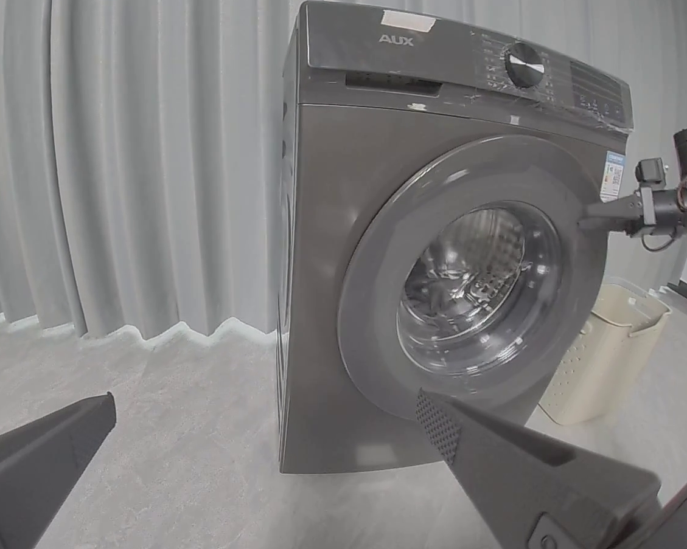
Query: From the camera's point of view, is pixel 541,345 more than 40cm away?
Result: yes
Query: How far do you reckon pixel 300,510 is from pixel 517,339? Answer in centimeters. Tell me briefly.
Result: As the crow flies, pixel 300,510 to pixel 517,339 is 53.6cm.
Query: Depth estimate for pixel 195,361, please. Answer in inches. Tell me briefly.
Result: Relative to the camera, pixel 195,361 sits at a depth of 36.0in.
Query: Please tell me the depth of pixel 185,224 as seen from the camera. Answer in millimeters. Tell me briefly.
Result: The camera is separated from pixel 185,224 by 842mm.
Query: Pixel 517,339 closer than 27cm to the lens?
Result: no
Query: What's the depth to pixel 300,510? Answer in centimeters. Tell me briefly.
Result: The depth of pixel 300,510 is 57.5cm.
